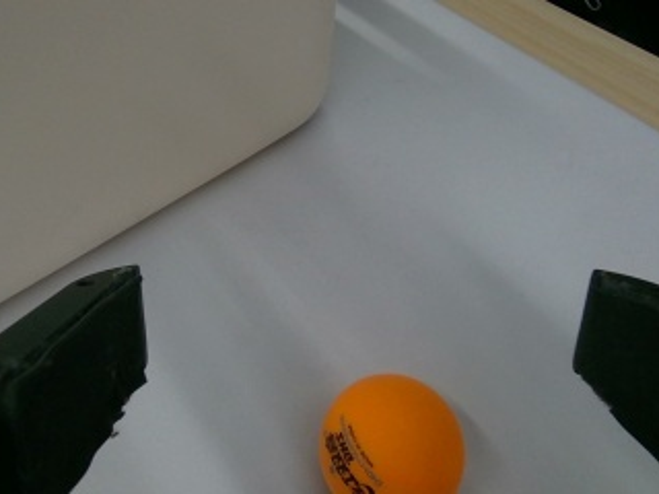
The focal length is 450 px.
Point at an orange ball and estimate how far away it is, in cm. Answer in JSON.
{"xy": [394, 433], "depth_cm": 11.3}
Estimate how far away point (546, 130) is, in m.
0.224
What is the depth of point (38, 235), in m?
0.150
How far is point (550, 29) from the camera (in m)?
0.295
